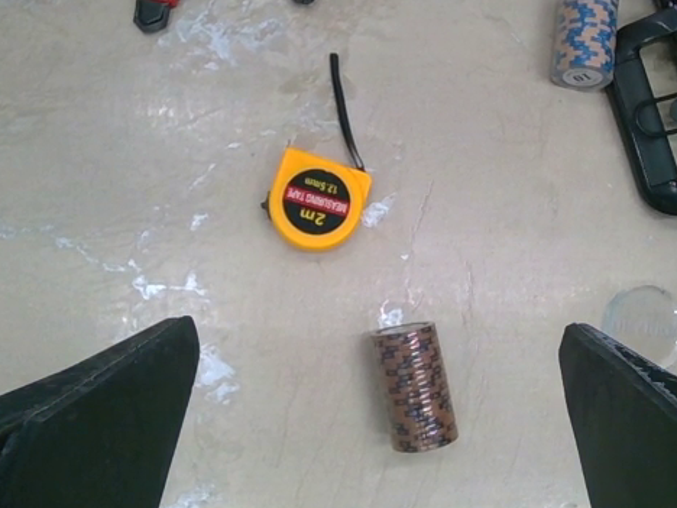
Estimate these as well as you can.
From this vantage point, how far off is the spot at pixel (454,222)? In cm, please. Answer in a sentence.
From the viewpoint of this photo, the spot at pixel (454,222) is 40.5cm away.
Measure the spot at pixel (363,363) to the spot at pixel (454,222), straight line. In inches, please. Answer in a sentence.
Measured in 3D, the distance from the spot at pixel (363,363) to the spot at pixel (454,222) is 4.3in.
